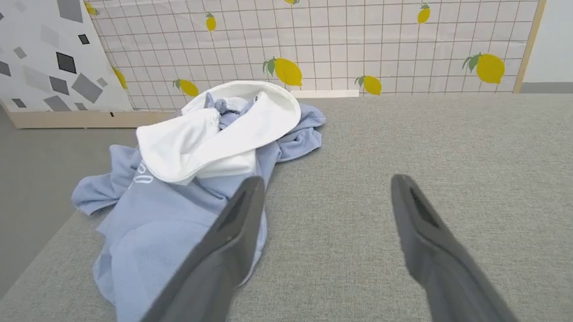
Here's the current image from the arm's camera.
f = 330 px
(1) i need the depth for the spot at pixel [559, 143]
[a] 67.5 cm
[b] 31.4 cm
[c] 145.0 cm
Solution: b
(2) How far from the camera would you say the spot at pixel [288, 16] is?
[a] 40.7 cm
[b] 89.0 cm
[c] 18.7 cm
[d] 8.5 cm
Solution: b
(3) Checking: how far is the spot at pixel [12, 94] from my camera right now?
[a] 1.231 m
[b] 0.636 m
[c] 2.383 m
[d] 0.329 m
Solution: a
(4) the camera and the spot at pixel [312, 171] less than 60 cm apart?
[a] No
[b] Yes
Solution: b
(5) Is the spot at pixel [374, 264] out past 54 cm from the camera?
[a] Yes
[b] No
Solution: b
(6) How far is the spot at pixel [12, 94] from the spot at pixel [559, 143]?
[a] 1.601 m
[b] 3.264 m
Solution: a
